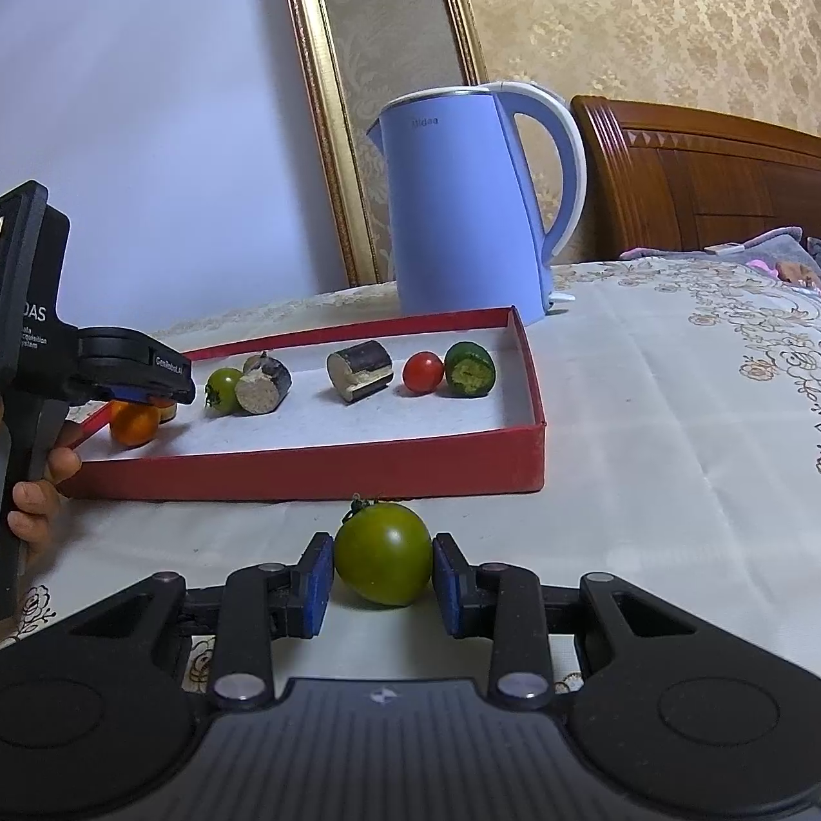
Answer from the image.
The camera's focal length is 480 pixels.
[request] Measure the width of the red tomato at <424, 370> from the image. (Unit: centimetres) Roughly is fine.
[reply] 3 cm
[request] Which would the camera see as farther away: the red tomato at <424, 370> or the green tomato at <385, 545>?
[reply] the red tomato
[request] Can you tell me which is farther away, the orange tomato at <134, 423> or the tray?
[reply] the orange tomato
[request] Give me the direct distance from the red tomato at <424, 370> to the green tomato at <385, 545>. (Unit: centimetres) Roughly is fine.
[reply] 19 cm
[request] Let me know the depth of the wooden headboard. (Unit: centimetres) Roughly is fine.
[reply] 94 cm
